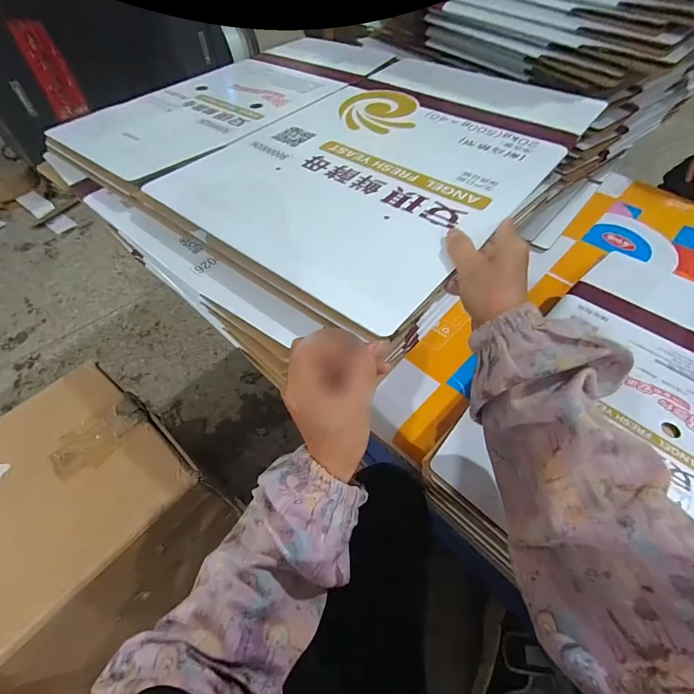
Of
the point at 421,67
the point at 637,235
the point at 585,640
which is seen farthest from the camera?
the point at 637,235

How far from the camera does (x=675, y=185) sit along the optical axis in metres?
0.995

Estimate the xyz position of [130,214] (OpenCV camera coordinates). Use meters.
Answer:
(-0.263, -0.161, 0.437)

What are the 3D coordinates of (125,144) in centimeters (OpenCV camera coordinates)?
(-28.7, -26.3, 46.7)

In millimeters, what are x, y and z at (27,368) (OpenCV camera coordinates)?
(-997, 67, 1123)

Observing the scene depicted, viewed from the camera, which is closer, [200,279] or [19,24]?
[200,279]

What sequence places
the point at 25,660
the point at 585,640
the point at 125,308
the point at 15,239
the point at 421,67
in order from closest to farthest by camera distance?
the point at 585,640 < the point at 25,660 < the point at 421,67 < the point at 125,308 < the point at 15,239

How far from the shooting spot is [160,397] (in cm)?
104.9

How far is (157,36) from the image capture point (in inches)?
55.82

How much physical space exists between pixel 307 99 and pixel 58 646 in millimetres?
811

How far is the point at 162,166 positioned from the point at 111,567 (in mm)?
497

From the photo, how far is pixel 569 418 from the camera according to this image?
0.226 metres

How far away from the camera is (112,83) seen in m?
1.411

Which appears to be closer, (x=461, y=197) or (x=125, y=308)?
(x=461, y=197)

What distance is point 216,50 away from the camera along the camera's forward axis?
1863mm

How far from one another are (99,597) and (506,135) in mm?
797

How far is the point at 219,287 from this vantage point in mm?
357

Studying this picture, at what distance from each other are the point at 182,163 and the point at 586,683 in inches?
22.88

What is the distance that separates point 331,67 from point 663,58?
502mm

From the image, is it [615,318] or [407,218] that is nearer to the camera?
[407,218]

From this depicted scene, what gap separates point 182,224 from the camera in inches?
15.24

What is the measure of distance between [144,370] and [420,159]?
1018mm

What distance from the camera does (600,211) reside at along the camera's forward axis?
908 mm
